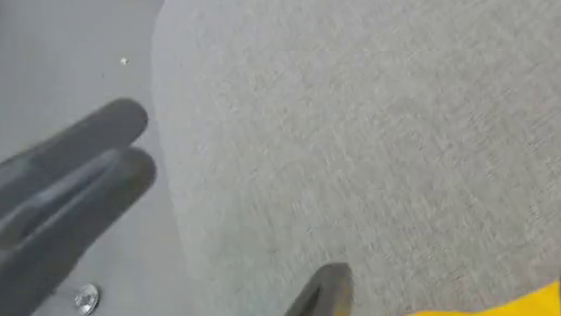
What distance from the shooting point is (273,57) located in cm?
27.5

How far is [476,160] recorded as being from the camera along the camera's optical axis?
173 mm

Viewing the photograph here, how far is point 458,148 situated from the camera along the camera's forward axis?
0.180 meters

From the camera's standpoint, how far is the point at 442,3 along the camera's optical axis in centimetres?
21.6

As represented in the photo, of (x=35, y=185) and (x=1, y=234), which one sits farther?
(x=35, y=185)

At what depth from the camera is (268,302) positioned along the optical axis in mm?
207

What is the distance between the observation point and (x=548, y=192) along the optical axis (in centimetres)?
15.0

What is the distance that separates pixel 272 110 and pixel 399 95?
0.224 ft

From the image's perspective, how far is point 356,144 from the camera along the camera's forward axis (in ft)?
0.697

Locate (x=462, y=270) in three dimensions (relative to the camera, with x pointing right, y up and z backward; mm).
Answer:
(56, -35, -158)

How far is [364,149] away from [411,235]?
45mm

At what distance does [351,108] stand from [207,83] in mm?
103

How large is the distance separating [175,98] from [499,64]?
0.187 metres

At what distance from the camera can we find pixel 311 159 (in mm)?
226

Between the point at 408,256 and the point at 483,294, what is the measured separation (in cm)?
3.1

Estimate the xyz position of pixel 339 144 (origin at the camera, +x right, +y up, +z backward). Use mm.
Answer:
(24, 5, -219)

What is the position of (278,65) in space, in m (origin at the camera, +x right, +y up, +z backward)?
(0.001, 0.043, -0.270)

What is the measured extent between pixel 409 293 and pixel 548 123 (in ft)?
0.237

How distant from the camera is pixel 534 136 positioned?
0.532 feet
